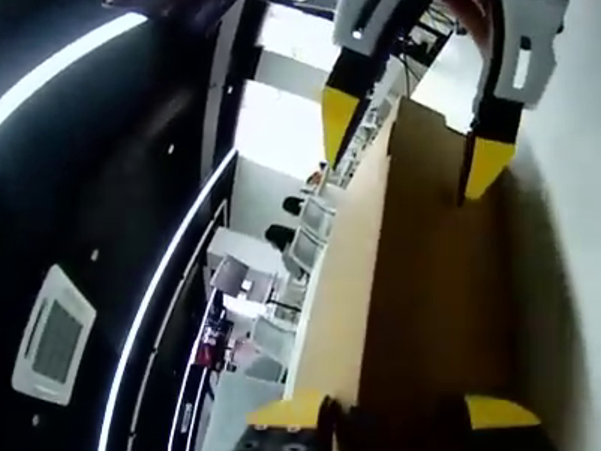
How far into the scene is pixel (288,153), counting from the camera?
5.58 m.
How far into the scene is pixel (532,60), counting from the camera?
0.10 m.
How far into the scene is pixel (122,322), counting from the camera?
3.52 m.
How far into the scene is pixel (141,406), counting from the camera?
4.00 m.
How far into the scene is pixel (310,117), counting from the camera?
5.04 m.
